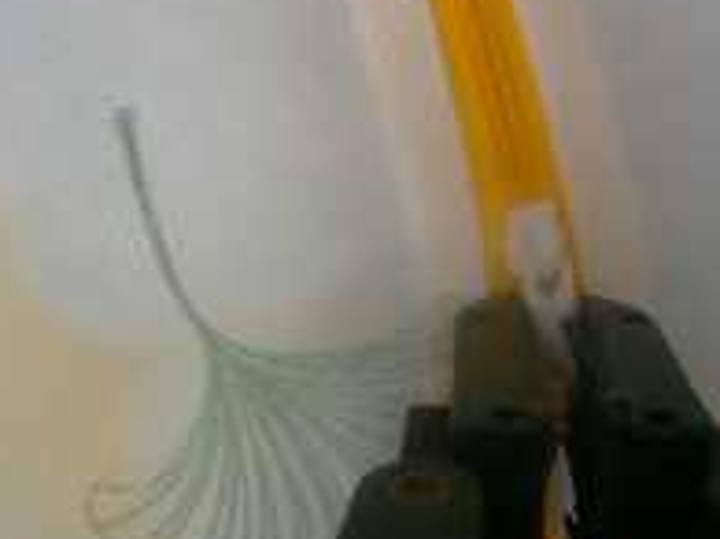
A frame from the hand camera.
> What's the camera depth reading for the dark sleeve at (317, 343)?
No dark sleeve in view, so I can't say.
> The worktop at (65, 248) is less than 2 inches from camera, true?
This photo doesn't show any worktop.
